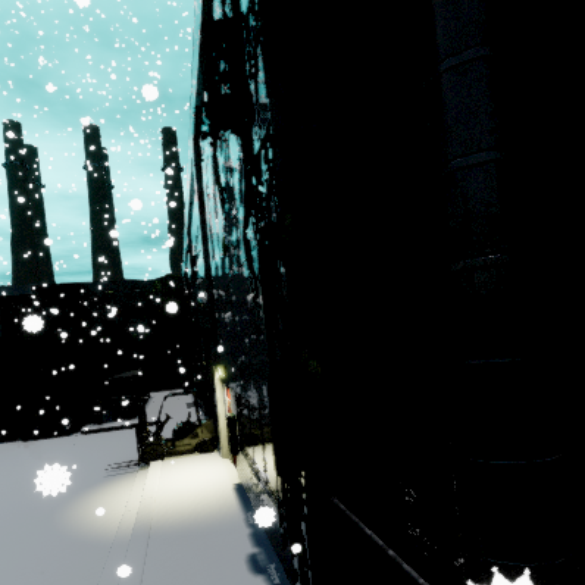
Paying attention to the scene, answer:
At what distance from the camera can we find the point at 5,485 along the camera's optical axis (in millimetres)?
15220

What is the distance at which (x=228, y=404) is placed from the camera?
1367 centimetres

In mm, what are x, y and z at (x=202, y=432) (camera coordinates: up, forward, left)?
(-4816, 15652, 3006)

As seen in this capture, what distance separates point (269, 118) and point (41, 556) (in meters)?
9.36

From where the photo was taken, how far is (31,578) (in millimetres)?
8094

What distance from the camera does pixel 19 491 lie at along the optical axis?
1427 centimetres

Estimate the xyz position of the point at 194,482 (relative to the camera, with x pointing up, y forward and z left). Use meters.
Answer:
(-5.10, 12.17, 2.56)

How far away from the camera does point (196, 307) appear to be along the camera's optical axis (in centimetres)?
2584

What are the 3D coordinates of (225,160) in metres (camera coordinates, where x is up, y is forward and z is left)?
(2.50, 9.72, 1.27)

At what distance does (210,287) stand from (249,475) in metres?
6.82

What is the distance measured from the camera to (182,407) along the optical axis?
30.1m

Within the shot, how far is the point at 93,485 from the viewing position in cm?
1402

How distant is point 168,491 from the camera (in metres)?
11.6

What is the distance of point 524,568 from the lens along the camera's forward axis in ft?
11.3

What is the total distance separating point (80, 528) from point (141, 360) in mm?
36803

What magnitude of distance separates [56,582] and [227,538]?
114 inches
